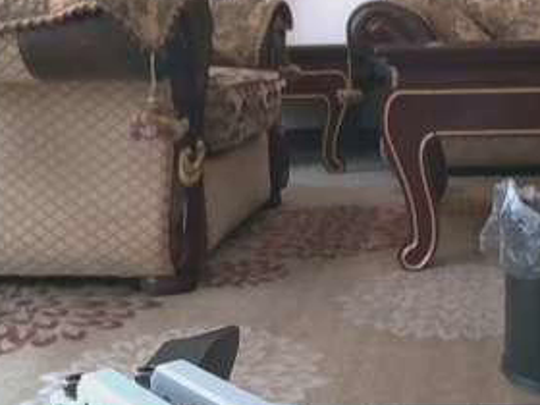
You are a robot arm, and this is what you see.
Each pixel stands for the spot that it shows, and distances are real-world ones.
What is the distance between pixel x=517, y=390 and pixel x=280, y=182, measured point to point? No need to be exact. approx. 1.4m
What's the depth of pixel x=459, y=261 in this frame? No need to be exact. approx. 1.8m
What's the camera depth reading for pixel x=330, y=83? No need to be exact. approx. 2.9m
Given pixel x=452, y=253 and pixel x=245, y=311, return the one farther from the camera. pixel x=452, y=253
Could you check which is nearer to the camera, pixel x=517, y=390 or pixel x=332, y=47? pixel x=517, y=390
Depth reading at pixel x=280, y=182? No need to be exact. approx. 2.4m
